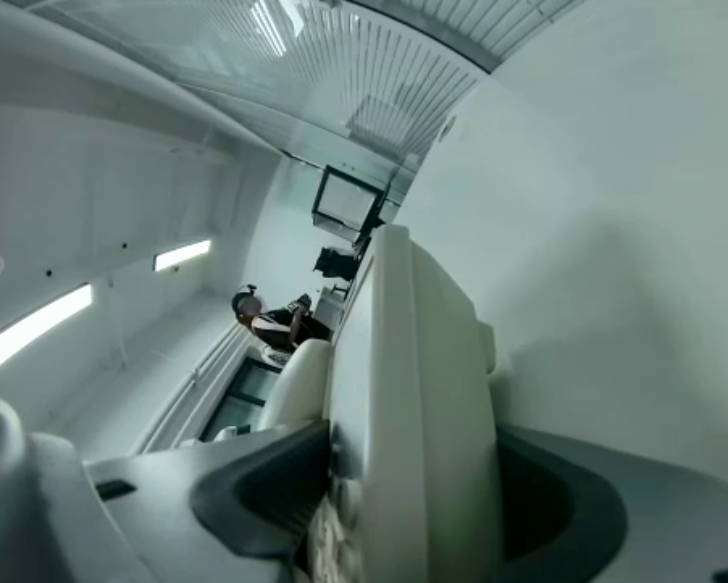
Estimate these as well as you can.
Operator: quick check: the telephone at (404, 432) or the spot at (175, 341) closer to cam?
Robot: the telephone at (404, 432)
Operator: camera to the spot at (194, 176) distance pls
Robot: 3.19m
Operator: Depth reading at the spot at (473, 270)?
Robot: 0.18m
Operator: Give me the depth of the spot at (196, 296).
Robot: 4.19m
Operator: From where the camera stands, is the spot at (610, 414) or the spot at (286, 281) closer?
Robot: the spot at (610, 414)
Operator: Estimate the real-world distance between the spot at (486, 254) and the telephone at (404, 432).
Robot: 0.15m
